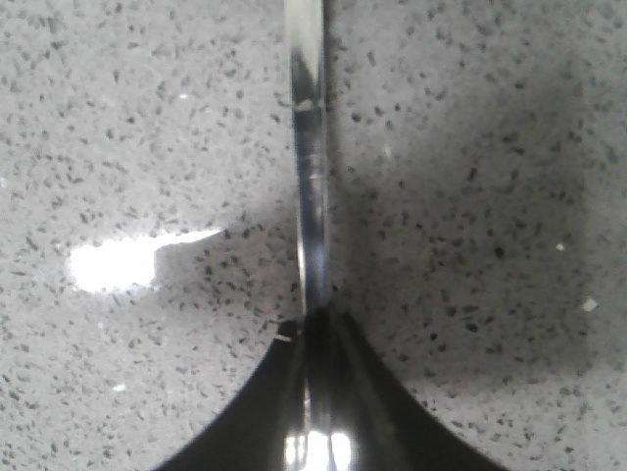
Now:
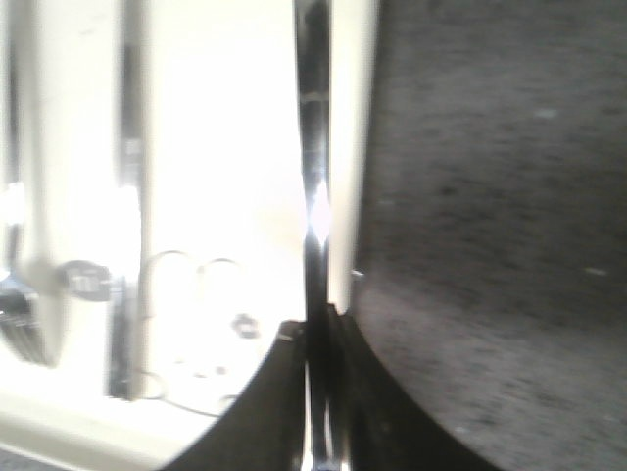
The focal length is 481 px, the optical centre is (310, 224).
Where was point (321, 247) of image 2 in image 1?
moved
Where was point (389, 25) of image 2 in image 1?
out of view
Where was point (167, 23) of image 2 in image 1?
out of view
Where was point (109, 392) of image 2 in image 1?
out of view
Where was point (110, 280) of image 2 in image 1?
out of view
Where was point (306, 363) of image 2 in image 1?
on the gripper
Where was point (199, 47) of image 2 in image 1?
out of view
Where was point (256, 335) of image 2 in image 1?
out of view
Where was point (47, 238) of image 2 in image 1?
out of view
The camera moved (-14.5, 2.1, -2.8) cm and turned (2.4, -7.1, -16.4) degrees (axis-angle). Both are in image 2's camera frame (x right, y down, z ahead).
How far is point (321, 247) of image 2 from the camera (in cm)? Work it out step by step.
Match in image 1: it moved, so can't triangulate
Depth by eye ≈ 10.4 cm
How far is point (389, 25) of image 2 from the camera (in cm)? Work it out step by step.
Match in image 1: out of view, so can't triangulate
Depth by eye ≈ 16.8 cm
